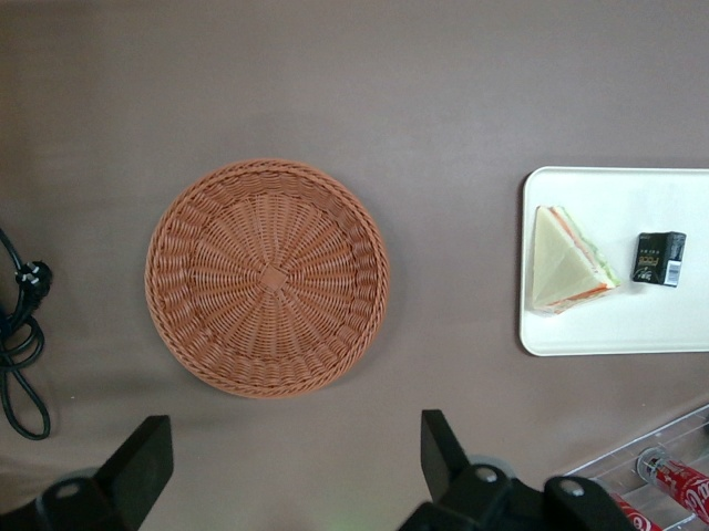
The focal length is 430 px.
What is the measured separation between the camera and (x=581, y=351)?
0.62 metres

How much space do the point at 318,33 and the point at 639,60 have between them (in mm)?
447

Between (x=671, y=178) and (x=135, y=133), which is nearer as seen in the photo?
(x=135, y=133)

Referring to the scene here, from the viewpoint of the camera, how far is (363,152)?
573 millimetres

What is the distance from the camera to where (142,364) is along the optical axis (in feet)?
1.86

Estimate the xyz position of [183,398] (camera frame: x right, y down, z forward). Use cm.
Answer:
(-23.5, 17.2, 57.6)

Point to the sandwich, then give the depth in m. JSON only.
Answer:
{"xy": [567, 260], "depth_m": 0.540}

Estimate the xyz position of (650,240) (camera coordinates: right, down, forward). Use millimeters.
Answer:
(407, -43, 591)

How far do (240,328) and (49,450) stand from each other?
0.30 meters

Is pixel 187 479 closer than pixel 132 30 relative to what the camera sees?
No

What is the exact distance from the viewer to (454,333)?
0.60 meters

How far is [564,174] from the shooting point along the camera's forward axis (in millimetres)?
597

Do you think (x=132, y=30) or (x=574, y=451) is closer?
(x=132, y=30)

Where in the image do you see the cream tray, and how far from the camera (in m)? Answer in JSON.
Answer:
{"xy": [620, 321], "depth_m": 0.622}

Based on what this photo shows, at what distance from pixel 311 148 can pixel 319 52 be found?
0.410 ft

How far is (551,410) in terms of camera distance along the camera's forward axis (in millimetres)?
625

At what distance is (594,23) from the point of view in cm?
58.8

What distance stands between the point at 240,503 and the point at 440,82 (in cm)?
64.0

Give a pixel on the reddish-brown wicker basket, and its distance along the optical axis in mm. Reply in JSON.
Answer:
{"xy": [268, 278], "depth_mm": 560}

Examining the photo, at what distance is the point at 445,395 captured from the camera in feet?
2.00
